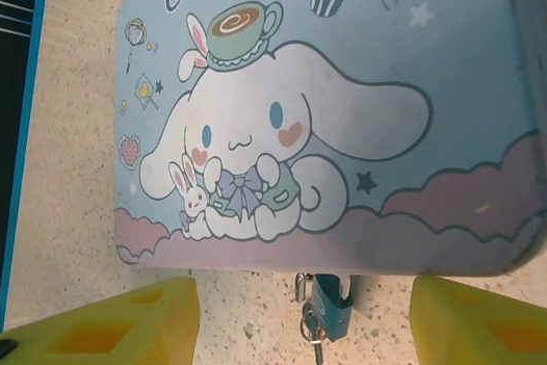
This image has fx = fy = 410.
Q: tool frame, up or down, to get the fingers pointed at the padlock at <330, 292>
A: Down.
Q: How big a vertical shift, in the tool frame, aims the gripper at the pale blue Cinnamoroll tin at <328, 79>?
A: Up: 39 millimeters.
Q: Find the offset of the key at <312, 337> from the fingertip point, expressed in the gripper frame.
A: Right: 5 millimeters; down: 97 millimeters; forward: 66 millimeters.
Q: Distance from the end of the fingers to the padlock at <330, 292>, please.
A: Around 79 millimeters.
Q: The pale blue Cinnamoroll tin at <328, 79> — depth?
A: Around 111 millimeters.
